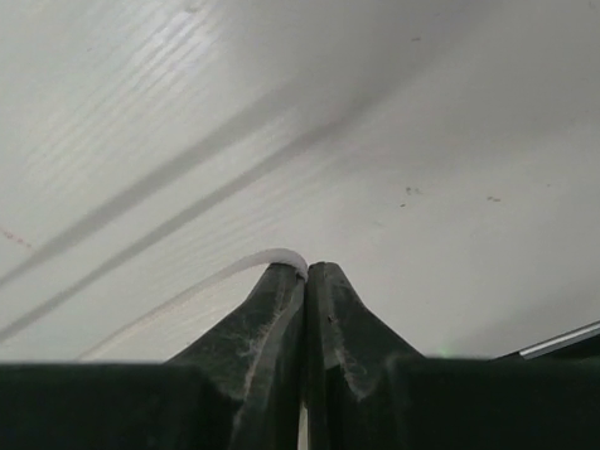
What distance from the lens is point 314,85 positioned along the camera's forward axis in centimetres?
14.6

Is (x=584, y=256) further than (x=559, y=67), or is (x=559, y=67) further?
(x=584, y=256)

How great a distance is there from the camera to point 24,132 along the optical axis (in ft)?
0.504

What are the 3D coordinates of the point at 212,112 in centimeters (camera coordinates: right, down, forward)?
(-2.4, -3.1, 15.2)

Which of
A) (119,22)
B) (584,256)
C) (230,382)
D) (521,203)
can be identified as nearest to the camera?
(230,382)

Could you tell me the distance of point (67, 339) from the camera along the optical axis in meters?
0.242

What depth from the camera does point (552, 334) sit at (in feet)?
0.868

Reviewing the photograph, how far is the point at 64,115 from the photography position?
5.89 inches

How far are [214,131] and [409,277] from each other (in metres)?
0.105

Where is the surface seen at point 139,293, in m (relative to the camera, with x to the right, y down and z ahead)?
(-0.063, 0.027, 0.218)

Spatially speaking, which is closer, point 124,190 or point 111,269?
point 124,190

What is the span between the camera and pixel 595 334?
10.54 inches

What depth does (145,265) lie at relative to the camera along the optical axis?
204 mm

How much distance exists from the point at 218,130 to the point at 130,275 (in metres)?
0.080

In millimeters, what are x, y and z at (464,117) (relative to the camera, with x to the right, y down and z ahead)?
(48, -32, 157)

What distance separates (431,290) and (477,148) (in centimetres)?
8.0

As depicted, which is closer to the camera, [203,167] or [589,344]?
[203,167]

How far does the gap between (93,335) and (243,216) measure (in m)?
0.103

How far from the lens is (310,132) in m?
0.159

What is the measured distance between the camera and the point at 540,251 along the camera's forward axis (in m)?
0.211

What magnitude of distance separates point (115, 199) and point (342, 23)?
9.2 centimetres

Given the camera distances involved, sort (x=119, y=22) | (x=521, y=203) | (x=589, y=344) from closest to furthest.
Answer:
1. (x=119, y=22)
2. (x=521, y=203)
3. (x=589, y=344)

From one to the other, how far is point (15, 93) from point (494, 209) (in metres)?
0.154
